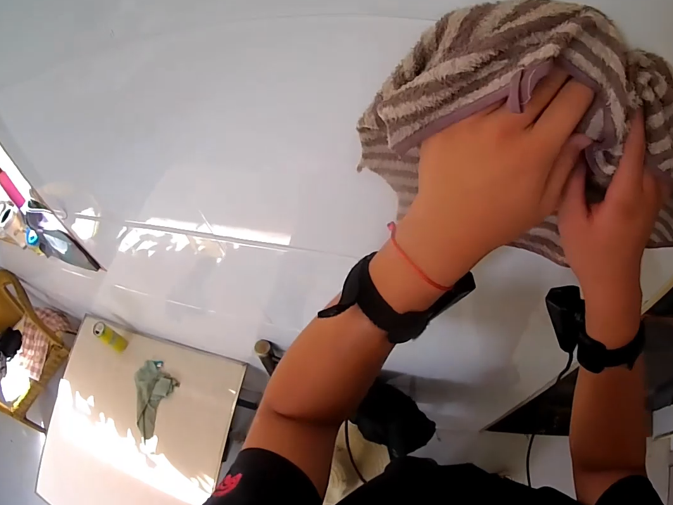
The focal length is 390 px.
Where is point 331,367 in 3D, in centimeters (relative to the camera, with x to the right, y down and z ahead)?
(-0.6, 9.5, 31.3)

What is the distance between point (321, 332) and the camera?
31.9 cm

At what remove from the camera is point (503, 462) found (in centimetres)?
130.2

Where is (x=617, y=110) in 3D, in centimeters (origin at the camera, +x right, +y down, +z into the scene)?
(15.1, -8.2, 16.2)

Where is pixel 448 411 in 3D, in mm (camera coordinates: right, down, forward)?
(436, 649, 1436)

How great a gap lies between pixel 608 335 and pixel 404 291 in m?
0.18

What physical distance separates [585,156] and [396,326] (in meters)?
0.18

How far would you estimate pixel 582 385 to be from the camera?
1.021 feet

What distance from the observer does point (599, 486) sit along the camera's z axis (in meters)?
0.27

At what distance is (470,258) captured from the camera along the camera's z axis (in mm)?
243

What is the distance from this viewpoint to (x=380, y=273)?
0.915 ft

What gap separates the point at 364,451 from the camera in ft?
3.35

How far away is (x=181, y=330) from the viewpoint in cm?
128.2

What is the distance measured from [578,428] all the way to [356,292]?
28.5cm

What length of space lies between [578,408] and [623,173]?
25.2cm

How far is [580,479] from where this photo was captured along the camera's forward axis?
1.025 feet
